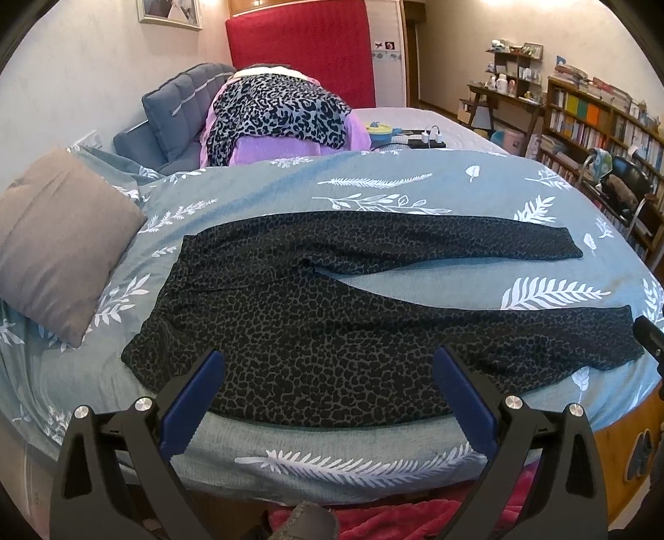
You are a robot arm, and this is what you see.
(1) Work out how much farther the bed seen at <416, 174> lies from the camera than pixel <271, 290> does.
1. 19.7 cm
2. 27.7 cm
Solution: 2
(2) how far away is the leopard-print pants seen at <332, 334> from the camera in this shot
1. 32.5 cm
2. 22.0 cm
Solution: 1
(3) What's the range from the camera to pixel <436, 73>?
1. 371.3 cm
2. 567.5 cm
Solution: 1
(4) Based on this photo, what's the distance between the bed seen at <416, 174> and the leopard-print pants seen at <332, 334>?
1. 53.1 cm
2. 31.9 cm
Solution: 1
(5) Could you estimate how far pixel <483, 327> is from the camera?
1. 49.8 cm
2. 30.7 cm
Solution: 2
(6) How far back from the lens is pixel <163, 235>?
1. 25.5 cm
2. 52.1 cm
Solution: 2
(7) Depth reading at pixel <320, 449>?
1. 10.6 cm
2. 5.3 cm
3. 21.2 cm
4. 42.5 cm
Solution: 3
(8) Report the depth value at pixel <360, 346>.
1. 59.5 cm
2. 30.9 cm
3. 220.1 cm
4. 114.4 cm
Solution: 2
